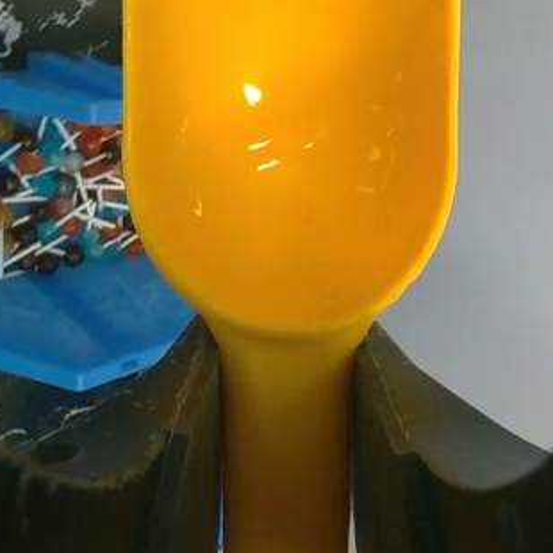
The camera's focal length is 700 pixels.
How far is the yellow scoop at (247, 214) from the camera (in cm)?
11.7
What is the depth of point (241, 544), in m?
0.119
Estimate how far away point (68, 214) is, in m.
0.426
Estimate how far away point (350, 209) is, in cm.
11.5
